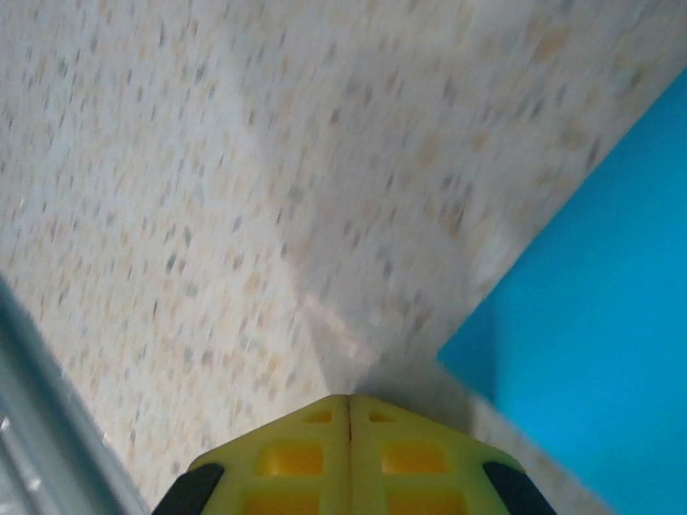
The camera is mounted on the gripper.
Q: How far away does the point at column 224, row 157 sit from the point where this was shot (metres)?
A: The point at column 224, row 157 sits about 0.112 m away.
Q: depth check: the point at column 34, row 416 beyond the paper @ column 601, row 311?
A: Yes
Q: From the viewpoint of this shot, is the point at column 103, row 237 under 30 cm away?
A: Yes
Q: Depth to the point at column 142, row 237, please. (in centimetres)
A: Looks like 12.9 cm.
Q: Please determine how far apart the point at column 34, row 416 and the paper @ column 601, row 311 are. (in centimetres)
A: Somewhere around 19.6 cm.
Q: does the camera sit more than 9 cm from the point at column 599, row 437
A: No
